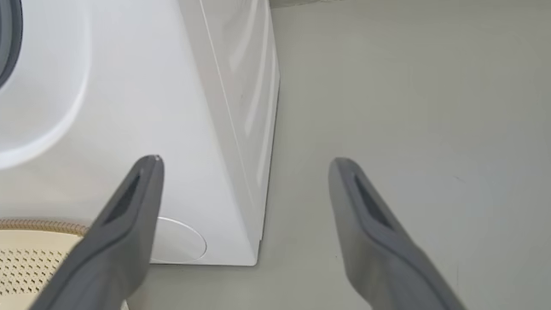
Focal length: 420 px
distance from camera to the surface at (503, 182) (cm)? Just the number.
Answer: 55.5
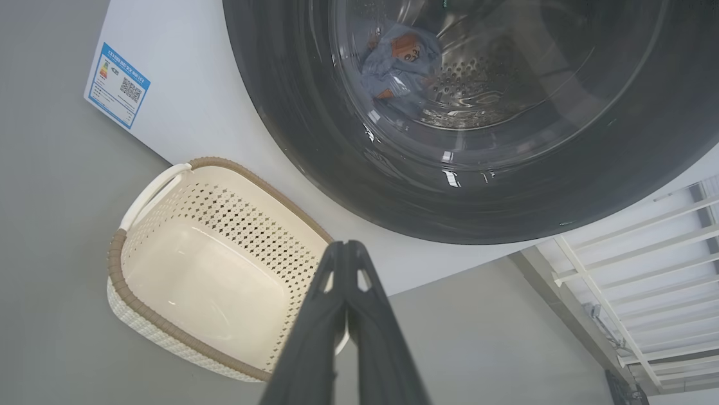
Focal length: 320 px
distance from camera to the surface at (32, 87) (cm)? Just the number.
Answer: 37.6
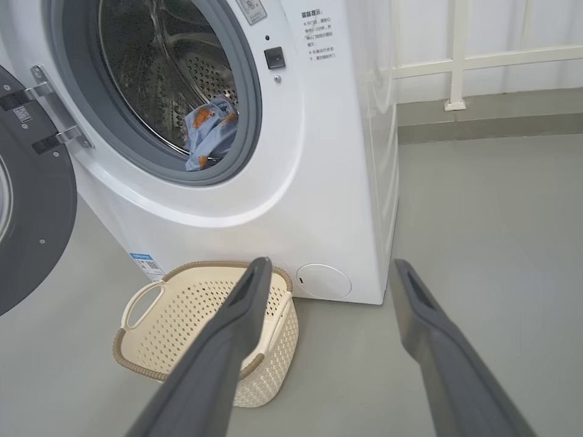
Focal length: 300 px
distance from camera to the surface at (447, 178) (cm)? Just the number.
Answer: 78.1
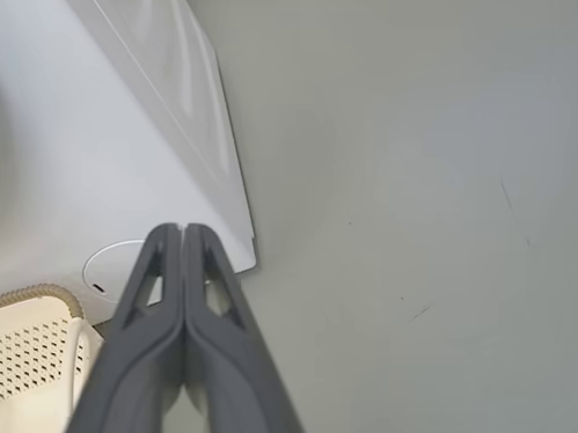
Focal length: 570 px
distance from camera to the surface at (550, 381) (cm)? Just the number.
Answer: 42.2
